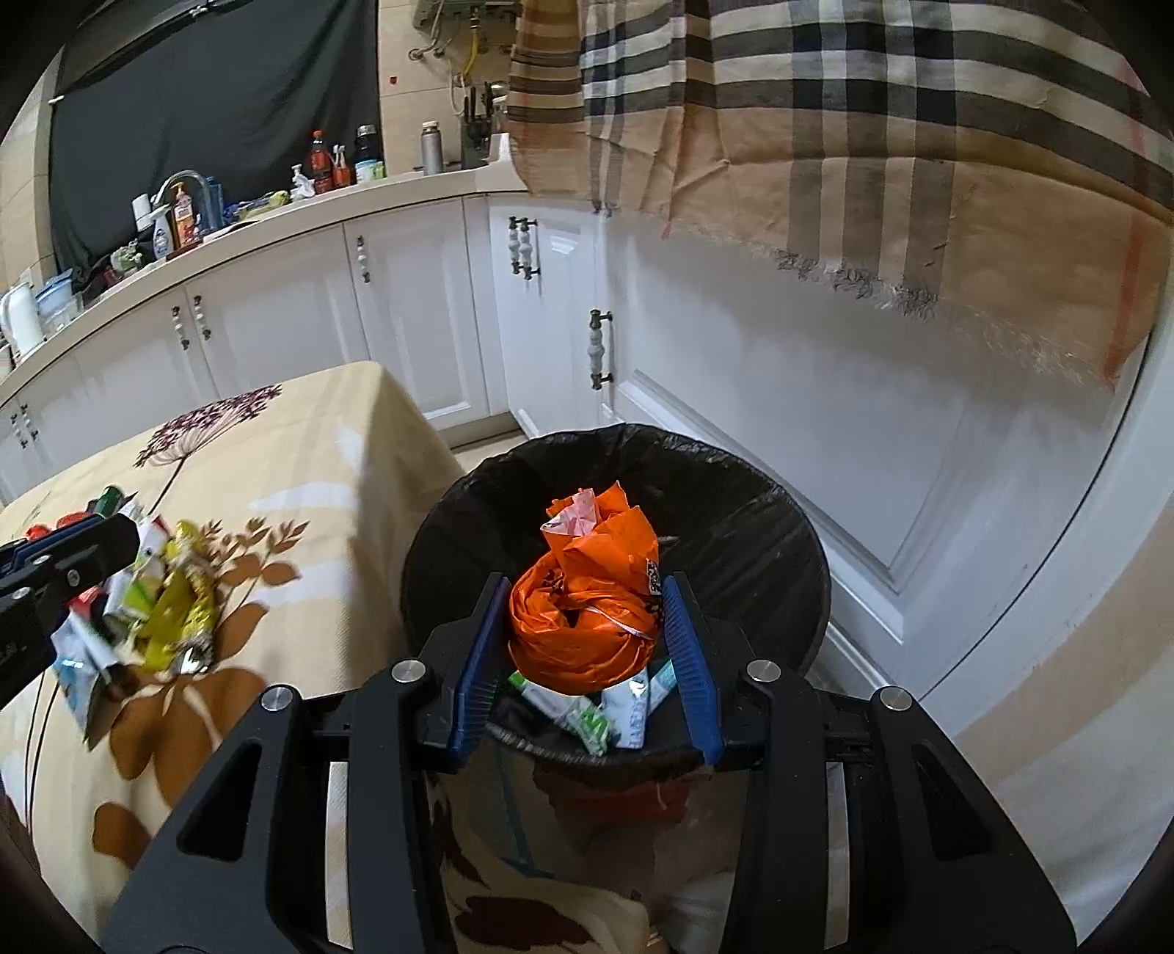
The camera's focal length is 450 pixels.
Question: Checking: how far is the black bin from my camera right now?
Answer: 0.307 meters

Question: width check, the orange bag vs 0.049 meters: is it wider
Answer: No

